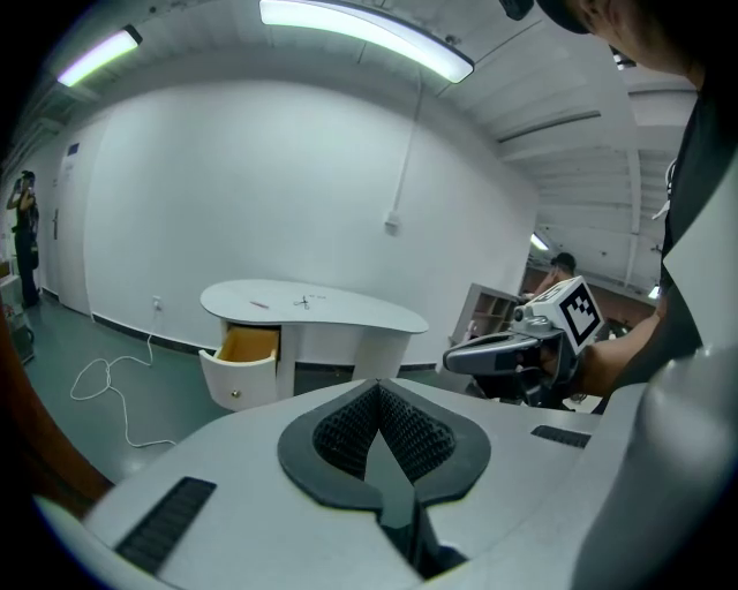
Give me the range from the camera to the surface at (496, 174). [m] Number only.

1.32

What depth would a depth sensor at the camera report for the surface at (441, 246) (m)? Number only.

1.39

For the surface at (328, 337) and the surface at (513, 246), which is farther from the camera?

surface at (513, 246)

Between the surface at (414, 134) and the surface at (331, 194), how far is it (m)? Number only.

0.82

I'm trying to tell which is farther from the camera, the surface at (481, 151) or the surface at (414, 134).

surface at (481, 151)

